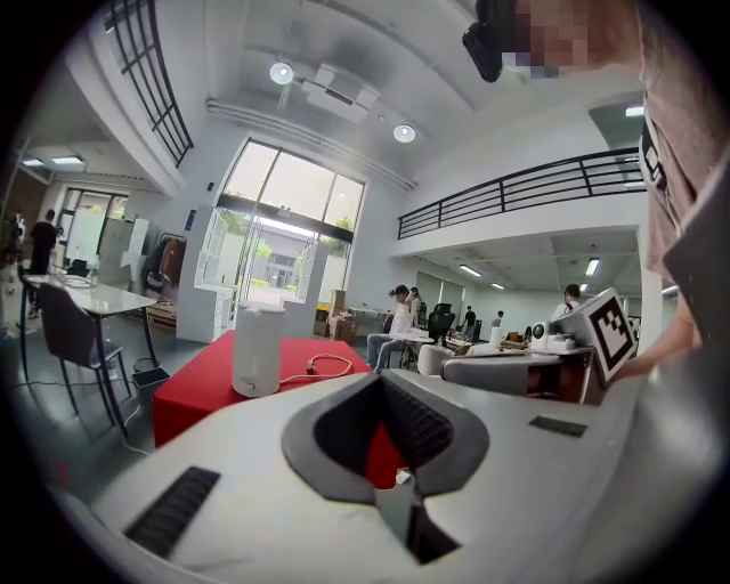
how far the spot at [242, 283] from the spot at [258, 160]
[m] 2.90 metres
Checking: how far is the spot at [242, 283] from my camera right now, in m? About 3.27 metres from the camera.
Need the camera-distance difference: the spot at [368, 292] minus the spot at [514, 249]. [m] About 1.47 metres.
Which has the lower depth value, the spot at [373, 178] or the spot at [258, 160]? That would be the spot at [258, 160].
